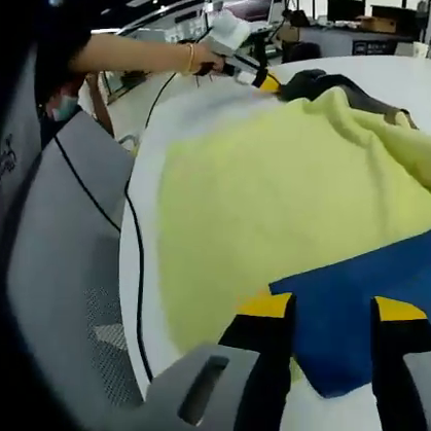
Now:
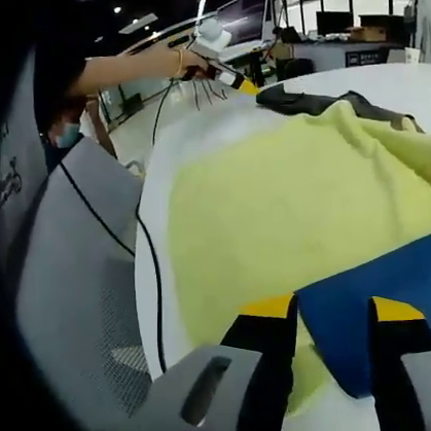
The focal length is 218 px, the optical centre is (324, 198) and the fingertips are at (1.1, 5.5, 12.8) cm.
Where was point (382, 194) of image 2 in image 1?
[372, 190]
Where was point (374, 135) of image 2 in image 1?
[367, 127]
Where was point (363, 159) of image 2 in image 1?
[356, 152]
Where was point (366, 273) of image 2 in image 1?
[351, 269]
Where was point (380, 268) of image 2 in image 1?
[367, 265]
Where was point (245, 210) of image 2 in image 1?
[233, 194]
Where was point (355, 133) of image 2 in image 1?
[346, 123]
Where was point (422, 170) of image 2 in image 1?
[413, 168]
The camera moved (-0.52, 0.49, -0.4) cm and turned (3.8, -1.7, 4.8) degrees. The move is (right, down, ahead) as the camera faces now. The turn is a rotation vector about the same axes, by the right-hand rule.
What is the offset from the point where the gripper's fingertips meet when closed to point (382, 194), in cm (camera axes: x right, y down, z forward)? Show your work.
Same point in image 1: (372, 190)
Lens distortion: small
Corrected for the turn = (372, 190) rotated by (-3.8, 1.7, -4.8) degrees = (379, 200)
Shift in y = 200 − 194 = 6 px, too small to triangulate
Depth by eye ≈ 22.2 cm
Right of the camera = (x − centre x) × depth ÷ focal length = (382 − 324) × 22.2 ÷ 218 = 5.9 cm
Down from the camera = (y − centre y) × depth ÷ focal length = (194 − 198) × 22.2 ÷ 218 = -0.4 cm
Offset = (right, down, depth) − fingertips = (5.9, -0.4, 22.2) − (1.1, 5.5, 12.8) = (4.8, -5.9, 9.4) cm
If I closed now, would that point be between the fingertips? no
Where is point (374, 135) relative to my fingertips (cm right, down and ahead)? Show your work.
Same point in image 1: (367, 127)
Lens distortion: small
Corrected for the turn = (367, 127) rotated by (-3.8, 1.7, -4.8) degrees = (367, 139)
Shift in x = 367 − 374 = -7 px, too small to triangulate
Depth by eye ≈ 28.5 cm
Right of the camera ≈ 6.9 cm
Down from the camera ≈ -8.7 cm
Offset = (right, down, depth) − fingertips = (6.9, -8.7, 28.5) − (1.1, 5.5, 12.8) = (5.8, -14.2, 15.7) cm
If I closed now, would that point be between the fingertips? no
